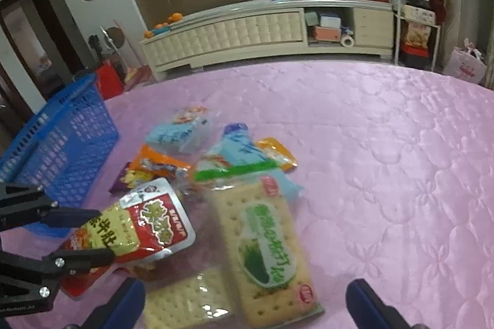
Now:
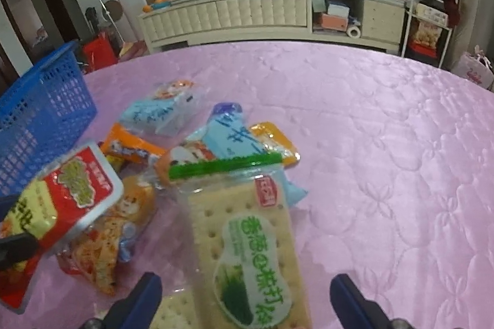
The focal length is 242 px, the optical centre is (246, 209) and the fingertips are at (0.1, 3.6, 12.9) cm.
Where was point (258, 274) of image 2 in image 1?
[269, 244]
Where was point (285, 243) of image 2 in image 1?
[287, 222]
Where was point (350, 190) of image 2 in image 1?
[339, 185]
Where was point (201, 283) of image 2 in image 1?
[228, 255]
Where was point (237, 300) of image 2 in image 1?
[256, 265]
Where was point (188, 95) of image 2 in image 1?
[202, 119]
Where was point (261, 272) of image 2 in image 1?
[272, 242]
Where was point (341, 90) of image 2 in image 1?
[330, 103]
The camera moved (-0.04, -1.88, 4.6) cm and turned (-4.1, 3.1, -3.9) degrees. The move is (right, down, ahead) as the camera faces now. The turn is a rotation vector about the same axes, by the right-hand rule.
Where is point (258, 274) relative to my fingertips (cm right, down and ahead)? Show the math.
In image 1: (269, 244)
Lens distortion: small
Corrected for the turn = (269, 244) rotated by (4.1, -3.1, 3.9) degrees = (254, 227)
Parallax in y = 227 - 274 = -47 px
Pixels from centre = 227 - 209 = 18 px
Depth = (focal length * move down - pixels from centre * move ahead) / parallax = (242 * (-1.88) - 18 * 4.6) / (-47) = (-454.96 - 82.8) / (-47) = -537.76 / (-47) = 11.4 cm
Right of the camera = (x - centre x) * depth / focal length = (258 - 246) * 11.4 / 242 = 0.6 cm
Down from the camera = (y - centre y) * depth / focal length = (274 - 209) * 11.4 / 242 = 3.1 cm
From the fingertips = (right, down, depth) - fingertips = (0.6, 3.1, 11.4) - (0.1, 3.6, 12.9) = (0.5, -0.5, -1.5) cm
Between the fingers? yes
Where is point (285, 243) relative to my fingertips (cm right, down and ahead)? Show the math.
In image 1: (287, 222)
Lens distortion: small
Corrected for the turn = (287, 222) rotated by (4.1, -3.1, 3.9) degrees = (273, 207)
Parallax in y = 207 - 243 = -36 px
Pixels from centre = 207 - 209 = -2 px
Depth = (focal length * move down - pixels from centre * move ahead) / parallax = (242 * (-1.88) - (-2) * 4.6) / (-36) = (-454.96 - (-9.2)) / (-36) = -445.76 / (-36) = 12.4 cm
Right of the camera = (x - centre x) * depth / focal length = (285 - 246) * 12.4 / 242 = 2.0 cm
Down from the camera = (y - centre y) * depth / focal length = (243 - 209) * 12.4 / 242 = 1.7 cm
From the fingertips = (right, down, depth) - fingertips = (2.0, 1.7, 12.4) - (0.1, 3.6, 12.9) = (1.9, -1.9, -0.5) cm
Between the fingers? no
